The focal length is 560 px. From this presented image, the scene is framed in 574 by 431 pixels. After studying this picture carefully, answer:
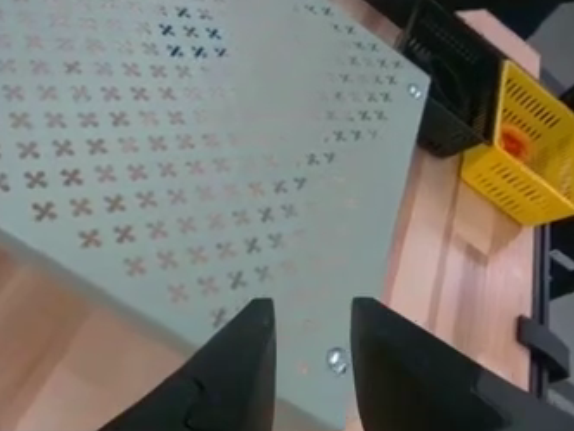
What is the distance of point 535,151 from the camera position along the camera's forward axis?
0.627 m

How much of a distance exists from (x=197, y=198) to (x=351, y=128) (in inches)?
3.81

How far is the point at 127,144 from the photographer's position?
19.7 centimetres

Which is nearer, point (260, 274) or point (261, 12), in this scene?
point (260, 274)

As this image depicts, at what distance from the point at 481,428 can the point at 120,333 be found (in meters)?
0.272

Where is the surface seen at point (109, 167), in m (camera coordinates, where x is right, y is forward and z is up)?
(-0.061, 0.189, 0.016)

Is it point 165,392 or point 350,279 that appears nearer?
point 165,392

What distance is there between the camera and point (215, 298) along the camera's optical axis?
0.185 meters

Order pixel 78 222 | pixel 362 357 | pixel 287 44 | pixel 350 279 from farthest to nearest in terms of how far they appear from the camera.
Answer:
pixel 287 44 → pixel 350 279 → pixel 78 222 → pixel 362 357

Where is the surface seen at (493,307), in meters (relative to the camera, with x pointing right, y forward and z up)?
(0.174, 0.479, -0.078)

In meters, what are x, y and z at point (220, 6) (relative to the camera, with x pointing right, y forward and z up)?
(-0.031, 0.261, 0.098)

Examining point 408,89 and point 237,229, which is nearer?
point 237,229

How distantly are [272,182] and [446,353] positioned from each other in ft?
0.492

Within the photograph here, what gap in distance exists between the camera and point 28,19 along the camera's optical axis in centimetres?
20.1

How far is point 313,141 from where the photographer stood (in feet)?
0.815

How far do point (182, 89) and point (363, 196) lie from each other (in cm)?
9.0

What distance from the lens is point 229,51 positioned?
249 mm

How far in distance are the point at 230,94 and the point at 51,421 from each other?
17.9 centimetres

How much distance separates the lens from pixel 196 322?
0.178 metres

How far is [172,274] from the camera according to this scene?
182 millimetres

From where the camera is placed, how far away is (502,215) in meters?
0.554

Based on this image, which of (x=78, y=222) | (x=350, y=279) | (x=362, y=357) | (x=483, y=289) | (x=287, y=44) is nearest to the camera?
(x=362, y=357)

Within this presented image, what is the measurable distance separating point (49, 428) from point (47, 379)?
0.92 inches
